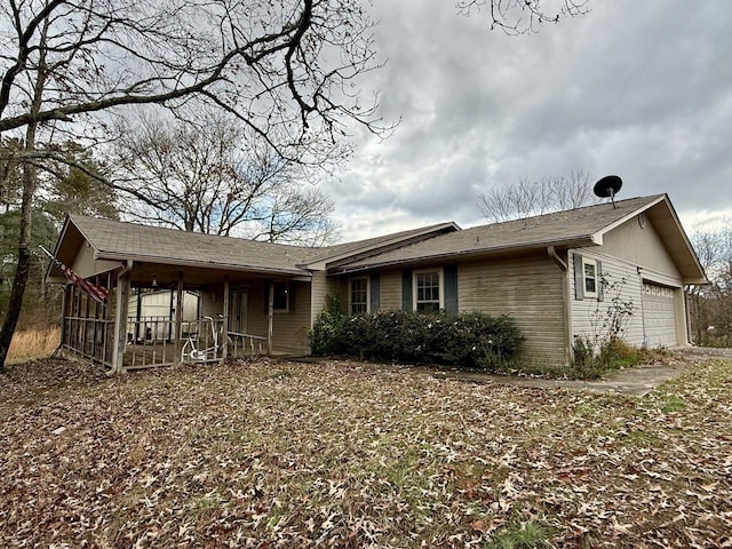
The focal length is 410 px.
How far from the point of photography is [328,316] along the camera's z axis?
11.8 metres

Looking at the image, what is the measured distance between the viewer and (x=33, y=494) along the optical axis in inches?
155

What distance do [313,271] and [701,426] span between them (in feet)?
29.9

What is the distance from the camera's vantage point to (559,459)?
374 centimetres

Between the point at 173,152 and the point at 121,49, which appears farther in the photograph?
the point at 173,152

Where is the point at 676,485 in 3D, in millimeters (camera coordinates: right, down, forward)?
(2380, 1617, 3158)

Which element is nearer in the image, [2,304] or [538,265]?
[538,265]

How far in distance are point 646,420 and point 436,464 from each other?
8.99 ft

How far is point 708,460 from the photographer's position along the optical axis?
3564mm

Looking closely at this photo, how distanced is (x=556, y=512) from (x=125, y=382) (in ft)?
25.3

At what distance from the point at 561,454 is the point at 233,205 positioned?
21323 mm

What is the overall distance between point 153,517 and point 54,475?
5.37 ft

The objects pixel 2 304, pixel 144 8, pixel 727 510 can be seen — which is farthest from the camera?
pixel 2 304

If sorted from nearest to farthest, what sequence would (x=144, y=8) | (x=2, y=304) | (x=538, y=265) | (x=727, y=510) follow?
1. (x=727, y=510)
2. (x=144, y=8)
3. (x=538, y=265)
4. (x=2, y=304)

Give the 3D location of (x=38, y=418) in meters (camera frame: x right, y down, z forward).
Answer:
(-4.73, 2.07, 5.95)

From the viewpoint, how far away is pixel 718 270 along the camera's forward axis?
2050 cm

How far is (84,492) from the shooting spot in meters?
3.92

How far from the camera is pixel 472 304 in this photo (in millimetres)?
9727

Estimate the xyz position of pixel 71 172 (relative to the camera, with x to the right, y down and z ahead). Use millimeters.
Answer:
(-6567, -2282, 9188)

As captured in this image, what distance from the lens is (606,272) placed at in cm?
989

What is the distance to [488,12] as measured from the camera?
14.1 ft

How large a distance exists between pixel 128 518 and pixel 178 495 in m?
0.40

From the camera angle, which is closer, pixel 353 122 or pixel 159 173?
pixel 353 122
